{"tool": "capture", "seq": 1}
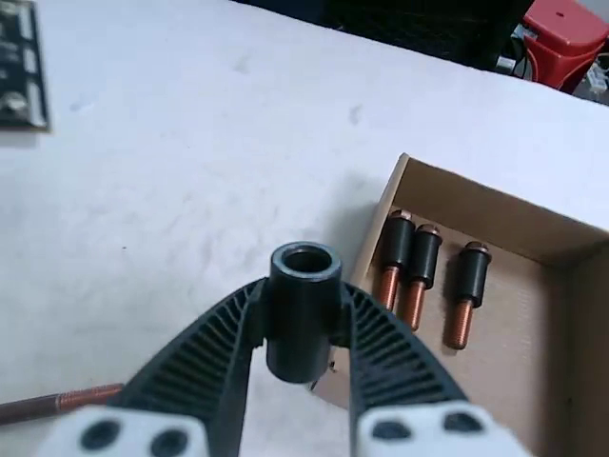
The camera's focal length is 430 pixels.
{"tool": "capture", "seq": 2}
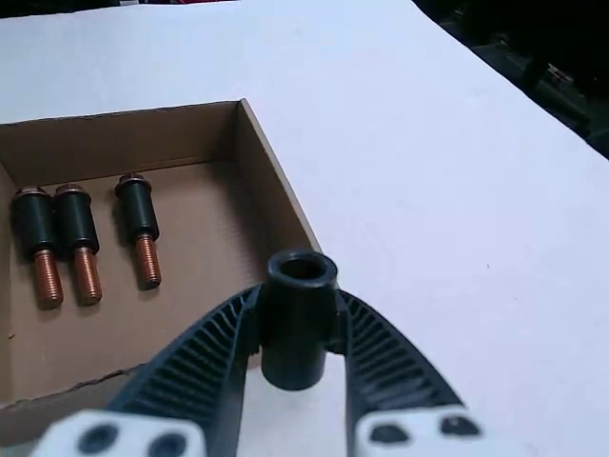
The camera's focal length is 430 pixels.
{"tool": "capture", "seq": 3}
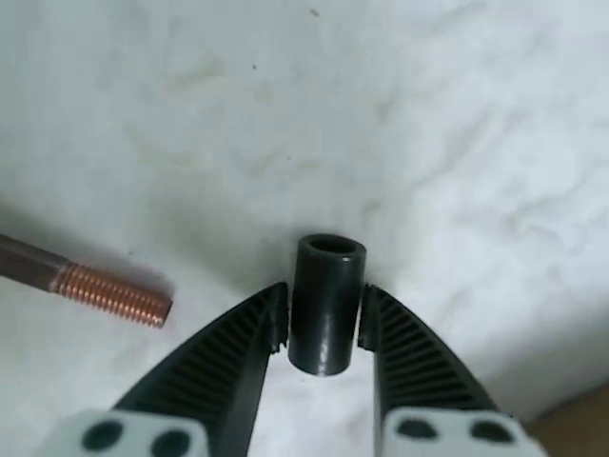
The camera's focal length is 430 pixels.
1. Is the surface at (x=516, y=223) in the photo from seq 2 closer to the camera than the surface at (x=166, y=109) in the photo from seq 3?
No
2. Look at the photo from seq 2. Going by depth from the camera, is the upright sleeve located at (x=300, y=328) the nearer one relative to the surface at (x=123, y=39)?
Yes
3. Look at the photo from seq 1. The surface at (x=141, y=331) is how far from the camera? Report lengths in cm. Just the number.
23.8
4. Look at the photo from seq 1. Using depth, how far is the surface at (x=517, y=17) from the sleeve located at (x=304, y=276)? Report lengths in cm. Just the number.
65.3
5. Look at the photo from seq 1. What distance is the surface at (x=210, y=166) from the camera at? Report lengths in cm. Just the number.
31.5
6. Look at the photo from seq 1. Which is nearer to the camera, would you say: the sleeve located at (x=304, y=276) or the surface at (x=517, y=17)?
sleeve located at (x=304, y=276)
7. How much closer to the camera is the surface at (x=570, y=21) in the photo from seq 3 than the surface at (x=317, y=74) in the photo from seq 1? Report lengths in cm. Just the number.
29.5
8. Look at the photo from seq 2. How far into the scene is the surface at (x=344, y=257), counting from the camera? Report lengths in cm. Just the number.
26.7
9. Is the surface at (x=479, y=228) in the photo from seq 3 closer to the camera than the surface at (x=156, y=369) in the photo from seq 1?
No
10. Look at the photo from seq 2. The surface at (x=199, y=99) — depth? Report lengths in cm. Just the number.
34.1
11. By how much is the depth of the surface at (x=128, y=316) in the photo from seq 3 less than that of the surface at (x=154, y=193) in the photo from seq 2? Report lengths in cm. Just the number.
15.8
